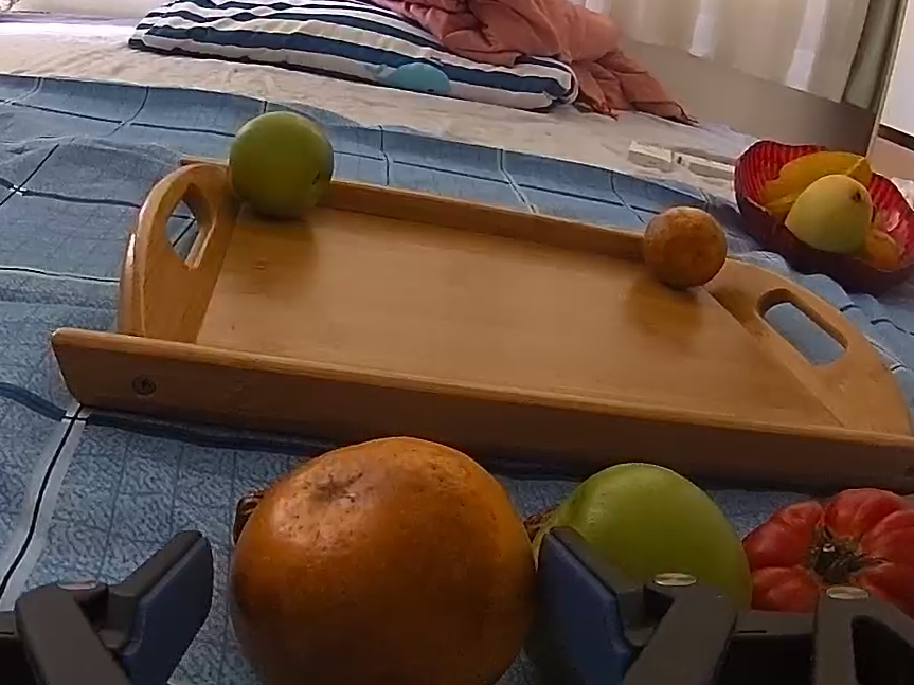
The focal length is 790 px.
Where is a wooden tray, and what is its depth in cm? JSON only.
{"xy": [493, 332], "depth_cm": 35.3}
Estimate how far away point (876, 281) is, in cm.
60.7
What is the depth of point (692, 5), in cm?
161.4
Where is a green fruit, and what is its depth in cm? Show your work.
Location: (281, 156)
Opposite edges: (281, 111), (281, 218)
Size in pixels = 218 - 111 = 107 px
Physical size ~ 5.9 cm
Depth = focal length * physical size / size in pixels = 790 * 5.9 / 107 = 43.6 cm
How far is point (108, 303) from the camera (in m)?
0.311
